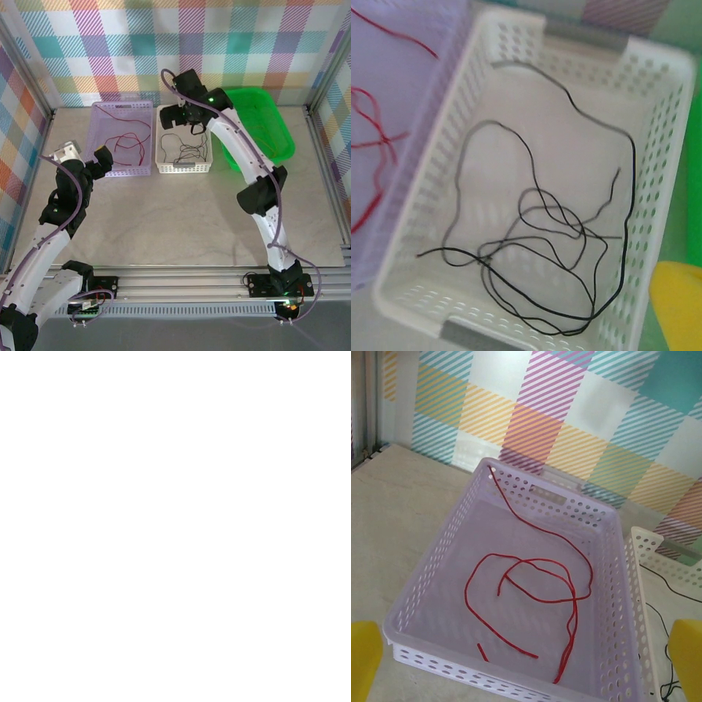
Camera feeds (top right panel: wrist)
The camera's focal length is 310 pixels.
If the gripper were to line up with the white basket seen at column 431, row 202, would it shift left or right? I'm going with left.
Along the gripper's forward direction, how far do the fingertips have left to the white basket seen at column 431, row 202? About 19.9 centimetres.
